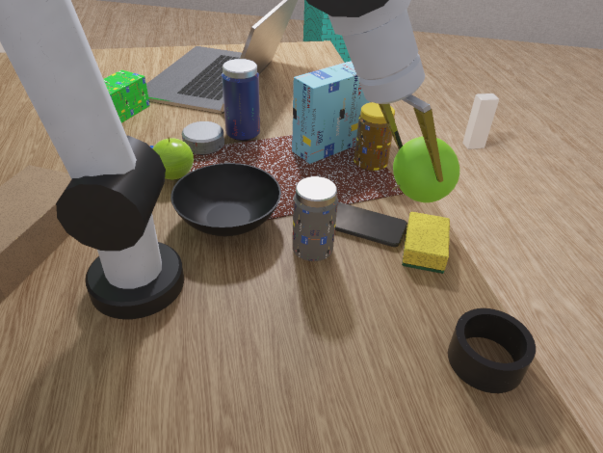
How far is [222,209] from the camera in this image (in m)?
0.88

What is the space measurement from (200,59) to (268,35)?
288mm

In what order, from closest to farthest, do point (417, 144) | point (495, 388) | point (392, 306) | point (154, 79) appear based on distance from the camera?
point (417, 144) → point (495, 388) → point (392, 306) → point (154, 79)

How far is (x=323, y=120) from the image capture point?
96.6cm

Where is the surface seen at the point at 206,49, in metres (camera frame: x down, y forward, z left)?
(-0.508, 1.441, 0.272)

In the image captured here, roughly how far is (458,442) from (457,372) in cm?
9.3

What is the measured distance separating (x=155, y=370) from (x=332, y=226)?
32.0cm

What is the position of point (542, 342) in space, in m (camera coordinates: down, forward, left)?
(0.330, 1.436, -0.687)

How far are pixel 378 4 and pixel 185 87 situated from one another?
0.90 meters

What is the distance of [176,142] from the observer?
3.017ft

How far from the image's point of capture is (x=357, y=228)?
2.767ft

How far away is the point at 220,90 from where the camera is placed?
123.5 centimetres

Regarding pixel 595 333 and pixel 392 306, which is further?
pixel 595 333

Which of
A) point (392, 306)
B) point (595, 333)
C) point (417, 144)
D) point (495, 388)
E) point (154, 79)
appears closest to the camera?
point (417, 144)

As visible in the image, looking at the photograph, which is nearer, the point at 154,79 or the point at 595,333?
the point at 154,79

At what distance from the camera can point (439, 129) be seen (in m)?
2.39

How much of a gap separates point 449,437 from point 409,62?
416 millimetres

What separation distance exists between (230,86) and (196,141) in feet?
0.42

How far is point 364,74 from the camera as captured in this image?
0.50m

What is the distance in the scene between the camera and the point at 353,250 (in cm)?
81.9

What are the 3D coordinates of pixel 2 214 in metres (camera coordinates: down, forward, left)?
(-0.018, 0.750, 0.447)

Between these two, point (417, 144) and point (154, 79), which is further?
point (154, 79)

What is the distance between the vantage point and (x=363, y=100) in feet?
3.31
